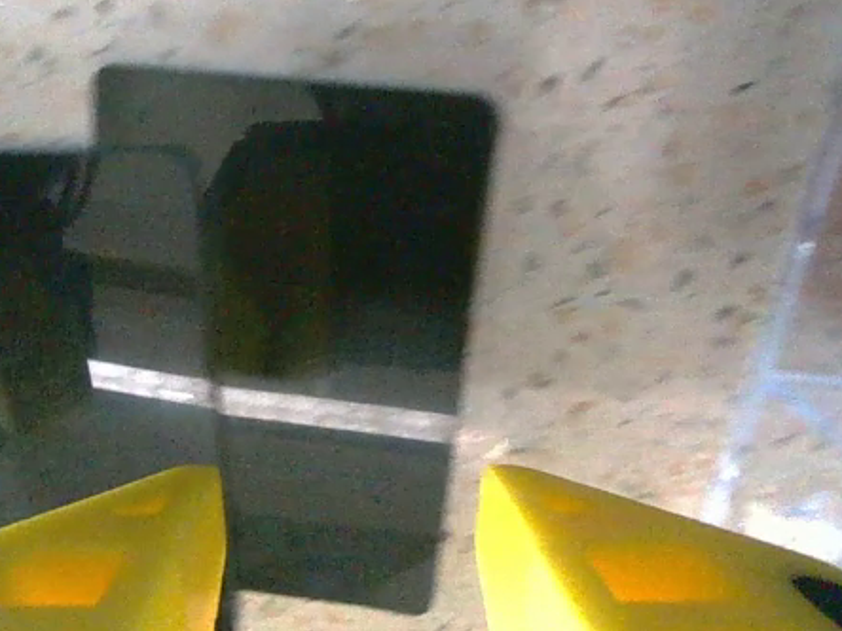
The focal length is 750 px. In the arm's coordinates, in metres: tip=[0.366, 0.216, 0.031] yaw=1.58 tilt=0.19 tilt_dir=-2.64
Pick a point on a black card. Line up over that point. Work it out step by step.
Black card: pixel (300, 296)
Spot straight below the gripper: (360, 418)
Offset right in the picture ≈ -0.009 m
Offset up in the picture ≈ 0.020 m
Picture right, in the arm's axes = (cos(yaw), sin(yaw)) = (cos(1.58), sin(1.58)) = (-0.009, 1.000)
Picture up, in the arm's axes = (-sin(yaw), cos(yaw)) = (-1.000, -0.009)
Move = offset right × picture right + offset up × picture up = -0.009 × (-0.009, 1.000) + 0.020 × (-1.000, -0.009) = (-0.020, -0.009) m
New position = tip + move = (0.366, 0.216) + (-0.020, -0.009) = (0.346, 0.207) m
Length of the move = √((-0.020)² + (-0.009)²) = 0.022 m
Already lined up (within 0.02 m)? 0.022 ≥ 0.02, so no
